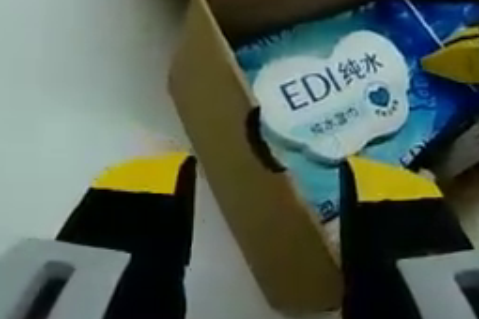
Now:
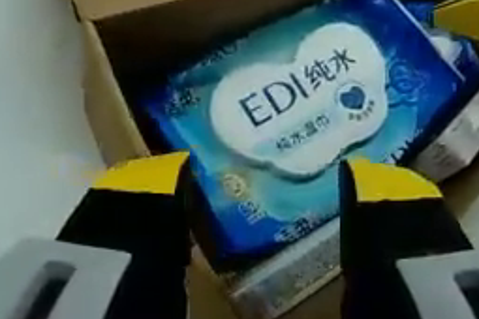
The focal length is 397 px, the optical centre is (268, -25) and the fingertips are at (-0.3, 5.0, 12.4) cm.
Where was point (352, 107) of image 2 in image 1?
[379, 104]
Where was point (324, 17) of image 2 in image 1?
[356, 24]
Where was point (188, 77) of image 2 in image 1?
[239, 59]
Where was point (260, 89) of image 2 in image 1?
[298, 78]
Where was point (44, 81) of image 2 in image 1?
[125, 59]
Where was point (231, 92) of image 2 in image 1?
[273, 78]
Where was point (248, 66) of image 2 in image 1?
[289, 57]
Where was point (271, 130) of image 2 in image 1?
[307, 115]
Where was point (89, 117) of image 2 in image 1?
[171, 92]
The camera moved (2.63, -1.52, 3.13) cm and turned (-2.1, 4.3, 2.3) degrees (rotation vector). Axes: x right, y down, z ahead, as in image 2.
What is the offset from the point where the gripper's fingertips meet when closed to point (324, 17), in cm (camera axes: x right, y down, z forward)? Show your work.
Same point in image 1: (356, 24)
Lens distortion: too large to triangulate
Depth by eye ≈ 24.8 cm
Right of the camera = (x - centre x) · depth / focal length = (324 - 268) · 24.8 / 397 = 3.5 cm
Down from the camera = (y - centre y) · depth / focal length = (17 - (-25)) · 24.8 / 397 = 2.6 cm
From the fingertips = (right, down, depth) - fingertips = (3.5, 2.6, 24.8) - (-0.3, 5.0, 12.4) = (3.8, -2.4, 12.4) cm
Between the fingers? no
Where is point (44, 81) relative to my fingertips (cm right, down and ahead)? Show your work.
Same point in image 1: (125, 59)
Lens distortion: too large to triangulate
Depth by eye ≈ 20.6 cm
Right of the camera ≈ -13.6 cm
Down from the camera ≈ 6.4 cm
From the fingertips = (right, down, depth) - fingertips = (-13.6, 6.4, 20.6) - (-0.3, 5.0, 12.4) = (-13.3, 1.4, 8.2) cm
Between the fingers? no
